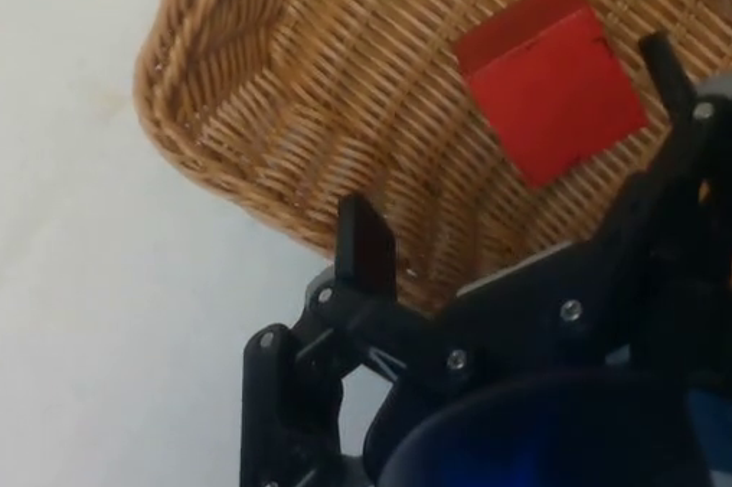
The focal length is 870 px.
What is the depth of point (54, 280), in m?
0.423
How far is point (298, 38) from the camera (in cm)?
35.5
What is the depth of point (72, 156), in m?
0.391
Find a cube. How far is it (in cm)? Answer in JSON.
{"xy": [552, 79], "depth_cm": 30.4}
